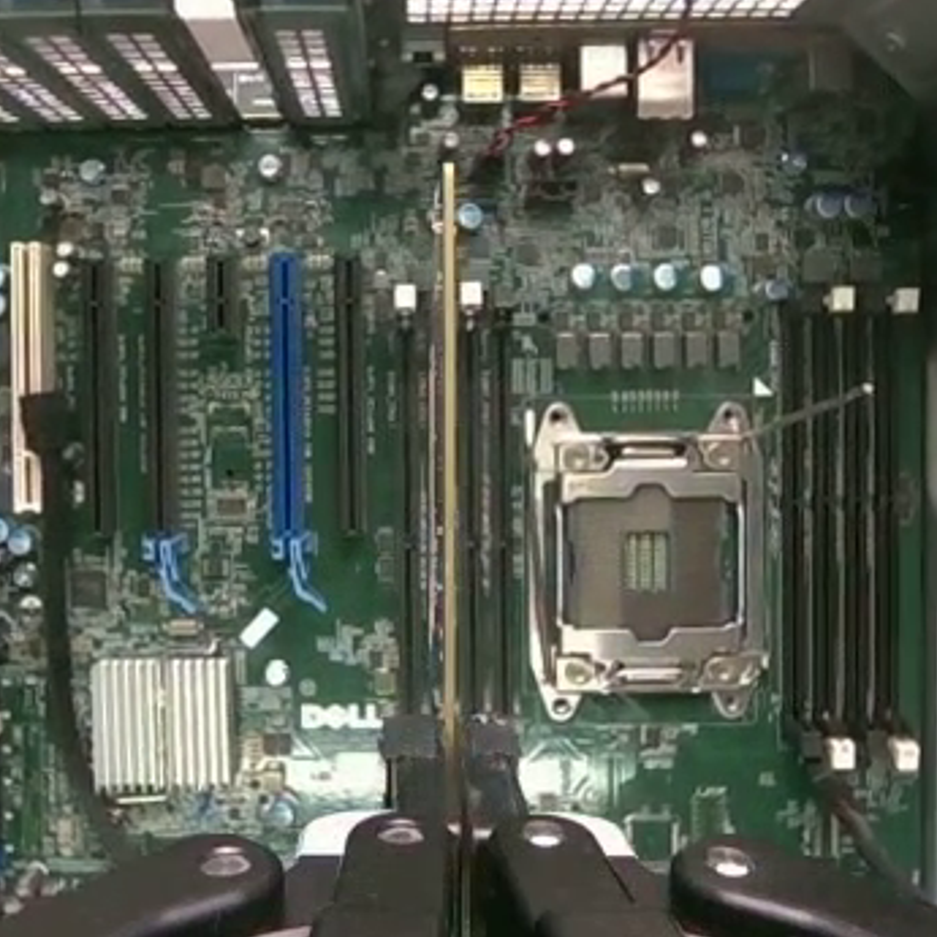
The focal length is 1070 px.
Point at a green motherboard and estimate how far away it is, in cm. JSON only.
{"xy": [226, 294], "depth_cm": 34.0}
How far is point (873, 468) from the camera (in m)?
0.35
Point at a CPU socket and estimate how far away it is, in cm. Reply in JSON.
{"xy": [645, 520], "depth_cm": 34.6}
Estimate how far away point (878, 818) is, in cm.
35.0
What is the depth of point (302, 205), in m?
0.35
